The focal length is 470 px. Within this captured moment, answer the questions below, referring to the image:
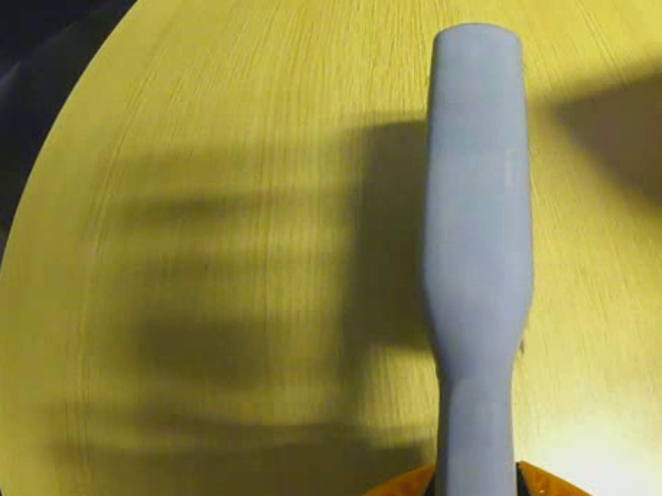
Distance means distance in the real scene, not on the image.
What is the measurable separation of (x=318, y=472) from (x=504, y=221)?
0.155 m

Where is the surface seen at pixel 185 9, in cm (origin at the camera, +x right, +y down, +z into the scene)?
(-15.6, -24.4, 36.5)

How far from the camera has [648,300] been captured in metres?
0.202

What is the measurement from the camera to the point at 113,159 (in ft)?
0.967

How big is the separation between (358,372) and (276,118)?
0.596ft

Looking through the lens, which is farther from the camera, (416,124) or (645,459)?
(416,124)

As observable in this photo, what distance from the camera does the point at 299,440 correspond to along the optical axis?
7.84 inches

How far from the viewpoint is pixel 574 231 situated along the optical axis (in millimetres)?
225

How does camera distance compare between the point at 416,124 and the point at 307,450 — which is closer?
the point at 307,450

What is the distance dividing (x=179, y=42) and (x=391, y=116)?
211 mm

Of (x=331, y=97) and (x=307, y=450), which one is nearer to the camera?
(x=307, y=450)

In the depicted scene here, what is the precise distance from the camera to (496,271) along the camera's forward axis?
116 millimetres

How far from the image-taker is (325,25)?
32.1 centimetres

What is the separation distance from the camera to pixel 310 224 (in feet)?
0.817

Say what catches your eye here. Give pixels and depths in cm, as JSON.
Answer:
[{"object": "desk", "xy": [251, 209], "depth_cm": 25.9}, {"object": "broom", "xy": [473, 209], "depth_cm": 12.5}]

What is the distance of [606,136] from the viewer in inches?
9.72

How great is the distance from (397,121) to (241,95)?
0.366 feet

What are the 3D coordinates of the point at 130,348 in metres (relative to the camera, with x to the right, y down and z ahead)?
(-0.115, 0.059, 0.234)
